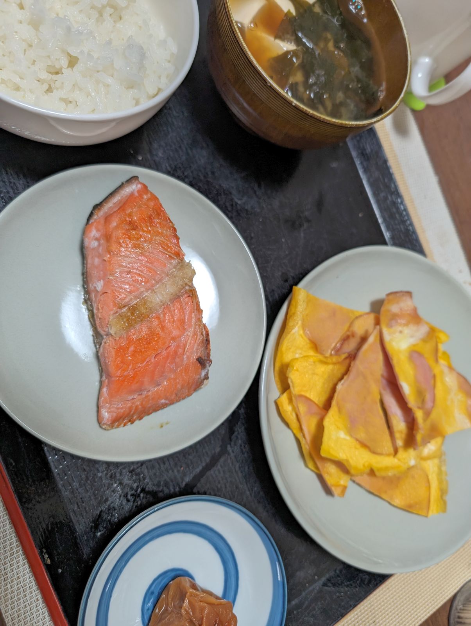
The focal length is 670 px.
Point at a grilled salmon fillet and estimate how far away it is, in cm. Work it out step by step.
Pixel: (141, 308)
Edge pixels: (128, 180), (153, 411)
Size in pixels = √((153 − 128)² + (411 − 180)²) = 232 px
Physical size ≈ 12.7 cm
Distance = focal length × physical size ÷ size in pixels = 670 × 12.7 ÷ 232 = 36.7 cm
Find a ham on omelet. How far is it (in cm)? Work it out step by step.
Pixel: (370, 398)
Edge pixels: (297, 287), (443, 511)
Size in pixels = √((443 − 297)² + (511 − 287)²) = 267 px
Physical size ≈ 16.5 cm
Distance = focal length × physical size ÷ size in pixels = 670 × 16.5 ÷ 267 = 41.4 cm
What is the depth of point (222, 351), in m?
0.40
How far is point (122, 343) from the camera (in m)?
0.36
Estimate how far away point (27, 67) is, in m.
0.34
